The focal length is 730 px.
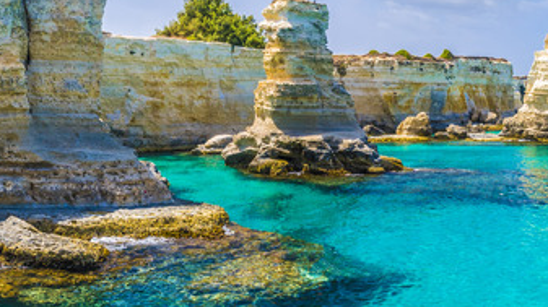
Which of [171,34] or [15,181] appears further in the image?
[171,34]

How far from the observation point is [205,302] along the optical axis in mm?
11329

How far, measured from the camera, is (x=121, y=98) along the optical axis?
36817mm

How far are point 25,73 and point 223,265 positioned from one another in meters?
7.27

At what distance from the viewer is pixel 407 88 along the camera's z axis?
55.3 m

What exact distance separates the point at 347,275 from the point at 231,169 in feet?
55.8

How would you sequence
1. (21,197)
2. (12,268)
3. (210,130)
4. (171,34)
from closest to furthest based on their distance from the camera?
(12,268) < (21,197) < (210,130) < (171,34)

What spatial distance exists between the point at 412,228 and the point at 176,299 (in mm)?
8355

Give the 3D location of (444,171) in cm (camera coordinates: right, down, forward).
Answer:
(675, 70, 2984)

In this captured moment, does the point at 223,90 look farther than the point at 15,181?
Yes

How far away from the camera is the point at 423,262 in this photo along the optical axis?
1478cm

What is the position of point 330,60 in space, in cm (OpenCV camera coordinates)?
(243, -405, 3198)

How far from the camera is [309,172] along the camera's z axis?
28468 mm

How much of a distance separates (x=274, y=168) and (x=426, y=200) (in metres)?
7.54

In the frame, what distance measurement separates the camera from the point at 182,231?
1547 centimetres

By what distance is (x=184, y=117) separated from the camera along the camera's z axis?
132 ft

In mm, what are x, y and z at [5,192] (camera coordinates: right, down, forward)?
(-5990, 874, 15774)

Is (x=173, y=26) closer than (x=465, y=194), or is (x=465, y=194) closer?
(x=465, y=194)

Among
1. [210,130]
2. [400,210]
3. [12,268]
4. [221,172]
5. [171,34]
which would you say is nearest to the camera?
[12,268]

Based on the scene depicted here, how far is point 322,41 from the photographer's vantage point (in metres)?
31.7

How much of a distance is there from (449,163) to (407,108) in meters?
22.3

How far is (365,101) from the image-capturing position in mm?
53788

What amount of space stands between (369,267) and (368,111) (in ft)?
133
